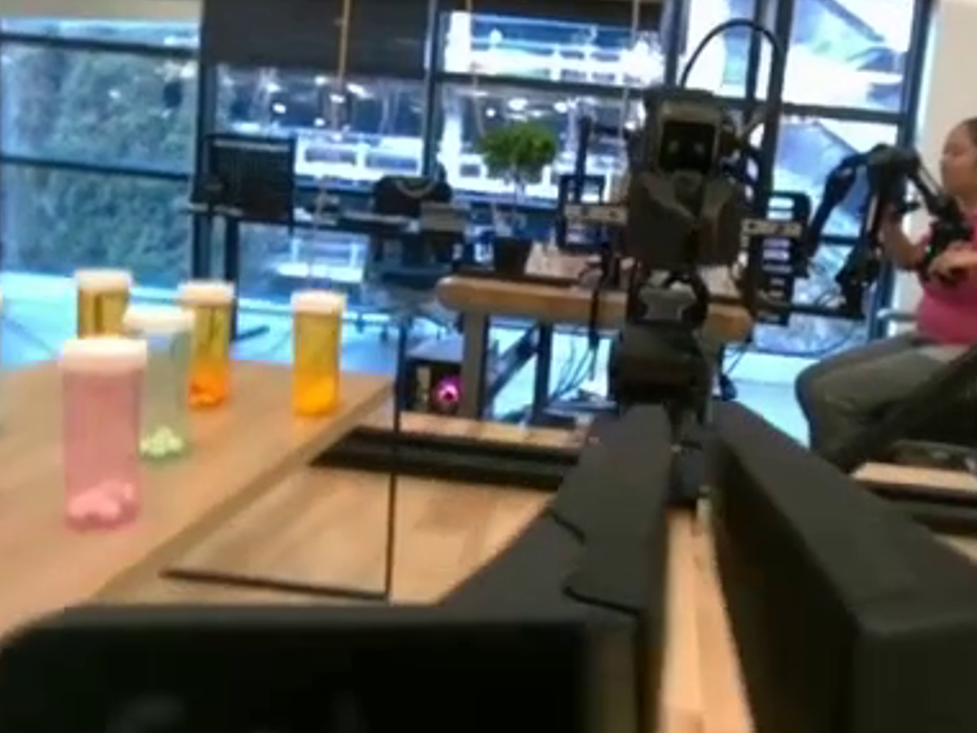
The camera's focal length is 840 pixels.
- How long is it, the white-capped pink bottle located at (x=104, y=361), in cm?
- About 6.4 cm
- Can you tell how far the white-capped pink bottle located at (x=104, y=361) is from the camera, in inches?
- About 10.9 in
